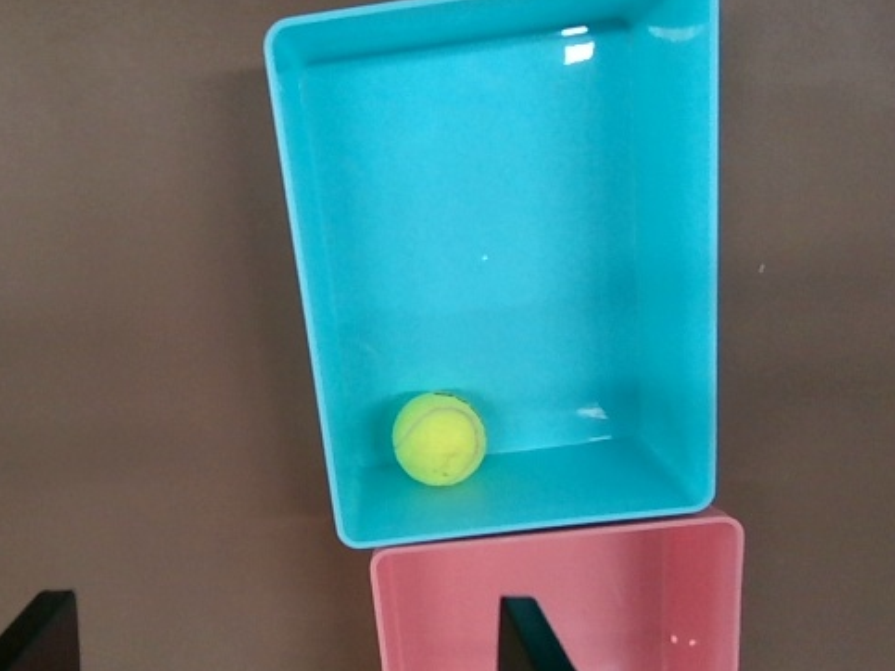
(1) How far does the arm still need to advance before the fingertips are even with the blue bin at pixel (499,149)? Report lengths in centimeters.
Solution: That'd be 35 centimeters.
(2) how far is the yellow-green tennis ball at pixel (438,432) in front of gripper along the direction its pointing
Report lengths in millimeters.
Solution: 327 millimeters in the pointing direction.
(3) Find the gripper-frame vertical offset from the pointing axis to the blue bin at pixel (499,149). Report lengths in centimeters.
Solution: It's 16 centimeters up in the gripper's frame.
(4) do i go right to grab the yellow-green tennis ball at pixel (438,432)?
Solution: Yes
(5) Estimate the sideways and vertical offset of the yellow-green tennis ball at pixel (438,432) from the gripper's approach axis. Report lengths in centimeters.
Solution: It's 8 centimeters right and 3 centimeters down.
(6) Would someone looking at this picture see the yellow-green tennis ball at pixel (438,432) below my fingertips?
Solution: No.
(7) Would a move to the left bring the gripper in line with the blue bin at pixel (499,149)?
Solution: No
